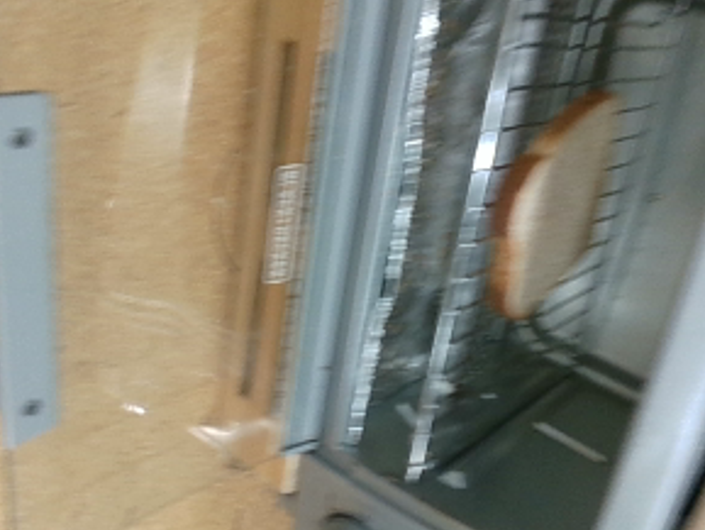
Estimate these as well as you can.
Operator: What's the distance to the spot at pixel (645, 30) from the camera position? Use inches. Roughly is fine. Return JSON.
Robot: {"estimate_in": 19}
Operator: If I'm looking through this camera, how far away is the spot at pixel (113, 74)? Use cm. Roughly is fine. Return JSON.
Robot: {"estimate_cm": 32}
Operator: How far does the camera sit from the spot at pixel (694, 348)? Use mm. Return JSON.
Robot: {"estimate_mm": 307}
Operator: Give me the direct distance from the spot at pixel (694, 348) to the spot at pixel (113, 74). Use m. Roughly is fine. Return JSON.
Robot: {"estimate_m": 0.27}
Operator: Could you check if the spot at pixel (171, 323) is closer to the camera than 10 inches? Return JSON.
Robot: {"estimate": false}
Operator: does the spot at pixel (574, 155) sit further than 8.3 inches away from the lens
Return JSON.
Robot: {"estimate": true}
